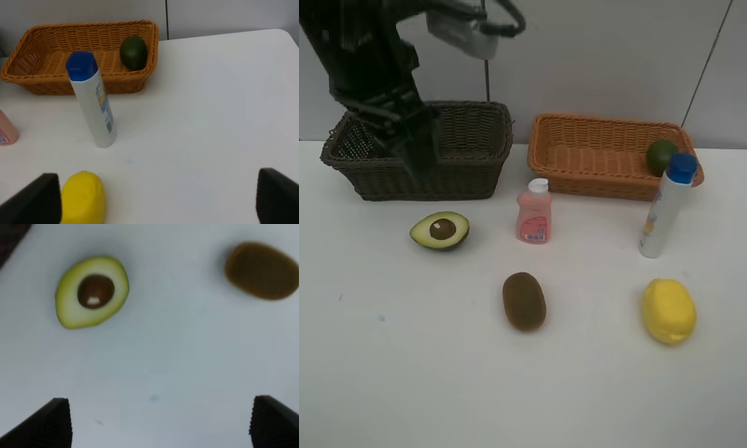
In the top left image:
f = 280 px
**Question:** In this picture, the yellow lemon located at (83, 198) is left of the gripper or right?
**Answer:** left

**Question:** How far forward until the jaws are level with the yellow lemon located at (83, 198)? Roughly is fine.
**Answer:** approx. 19cm

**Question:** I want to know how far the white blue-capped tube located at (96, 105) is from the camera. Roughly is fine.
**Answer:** approx. 40cm

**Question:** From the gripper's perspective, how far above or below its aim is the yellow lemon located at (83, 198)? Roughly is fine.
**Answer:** down 16cm

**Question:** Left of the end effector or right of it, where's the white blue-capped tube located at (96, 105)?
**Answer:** left

